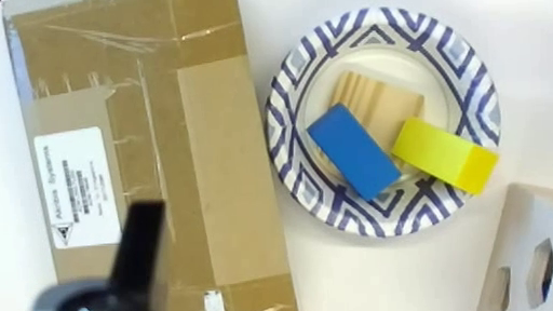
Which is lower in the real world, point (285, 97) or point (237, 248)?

point (285, 97)

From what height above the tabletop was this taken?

561 mm

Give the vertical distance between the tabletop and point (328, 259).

0 mm

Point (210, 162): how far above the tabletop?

74 mm

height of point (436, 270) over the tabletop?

0 mm

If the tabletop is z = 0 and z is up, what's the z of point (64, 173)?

55 mm

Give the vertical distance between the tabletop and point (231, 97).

72 mm

